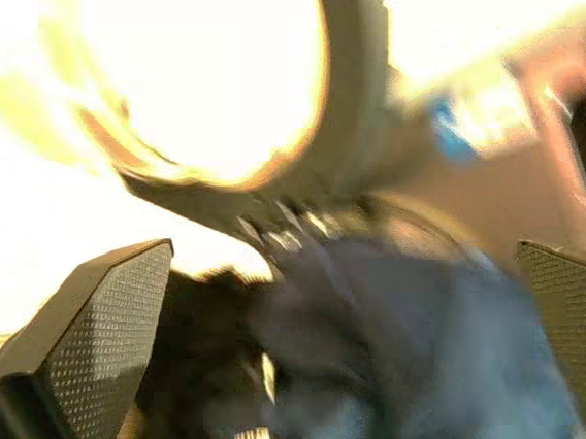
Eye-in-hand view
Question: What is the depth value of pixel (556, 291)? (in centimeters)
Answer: about 9.2 centimeters

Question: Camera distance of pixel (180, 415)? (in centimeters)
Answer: about 39.8 centimeters

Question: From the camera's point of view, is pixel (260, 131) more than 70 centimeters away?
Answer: nope

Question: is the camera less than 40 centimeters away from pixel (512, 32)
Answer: yep

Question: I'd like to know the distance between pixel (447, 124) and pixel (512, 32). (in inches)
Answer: about 3.2 inches

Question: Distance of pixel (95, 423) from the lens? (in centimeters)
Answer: about 7.3 centimeters

